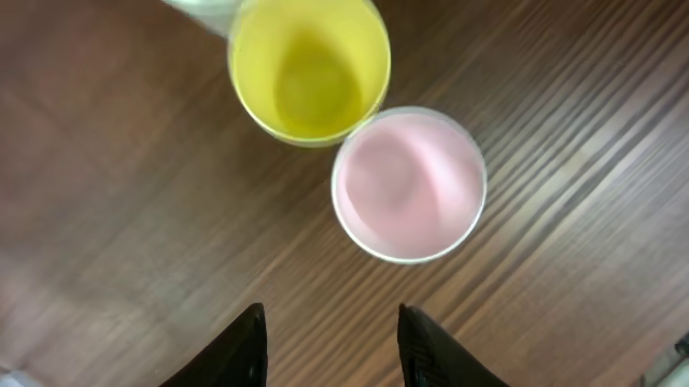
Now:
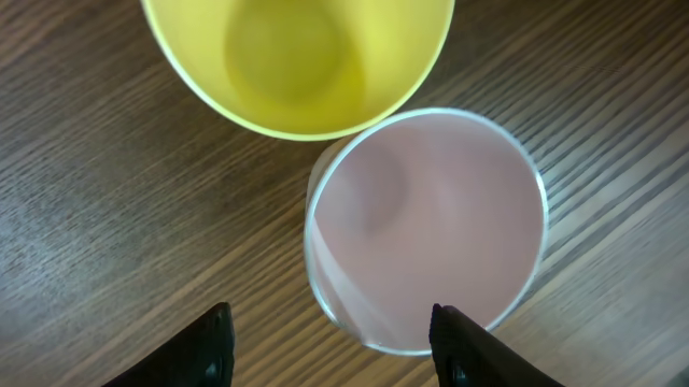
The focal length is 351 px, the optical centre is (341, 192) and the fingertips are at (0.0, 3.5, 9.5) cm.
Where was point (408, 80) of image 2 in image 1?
[380, 84]
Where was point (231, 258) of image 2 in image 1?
[301, 238]
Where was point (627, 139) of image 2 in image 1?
[594, 101]
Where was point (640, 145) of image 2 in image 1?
[609, 104]
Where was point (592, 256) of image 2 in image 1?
[589, 203]
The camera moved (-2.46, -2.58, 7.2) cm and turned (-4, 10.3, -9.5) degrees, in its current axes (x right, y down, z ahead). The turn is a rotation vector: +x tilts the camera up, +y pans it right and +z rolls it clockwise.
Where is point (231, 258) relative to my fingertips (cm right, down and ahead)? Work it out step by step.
Same point in image 1: (301, 238)
Lens distortion: small
Without the rotation = (301, 238) rotated by (4, -10.3, 9.5) degrees = (230, 202)
Disparity in y = 202 - 258 = -56 px
Pixels from centre = 202 - 192 = 10 px
Depth = (focal length · move down - pixels from centre · move ahead) / disparity = (351 · (-2.58) - 10 · 7.2) / (-56) = (-905.58 - 72) / (-56) = -977.58 / (-56) = 17.5 cm
Right of the camera = (x - centre x) · depth / focal length = (231 - 341) · 17.5 / 351 = -5.5 cm
Down from the camera = (y - centre y) · depth / focal length = (258 - 192) · 17.5 / 351 = 3.3 cm
From the fingertips = (right, down, depth) - fingertips = (-5.5, 3.3, 17.5) - (0.0, 3.5, 9.5) = (-5.5, -0.2, 8.0) cm
Between the fingers? no
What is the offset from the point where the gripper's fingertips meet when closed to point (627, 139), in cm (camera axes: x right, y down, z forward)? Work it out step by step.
Same point in image 1: (594, 101)
Lens distortion: small
Without the rotation = (594, 101) rotated by (4, -10.3, 9.5) degrees = (523, 120)
Disparity in x = 523 - 627 = -104 px
Pixels from centre = 523 - 341 = 182 px
Depth = (focal length · move right - pixels from centre · move ahead) / disparity = (351 · (-2.46) - 182 · 7.2) / (-104) = (-863.46 - 1310.4) / (-104) = -2173.86 / (-104) = 20.9 cm
Right of the camera ≈ 17.3 cm
Down from the camera ≈ -3.2 cm
From the fingertips = (right, down, depth) - fingertips = (17.3, -3.2, 20.9) - (0.0, 3.5, 9.5) = (17.3, -6.7, 11.4) cm
Between the fingers? no
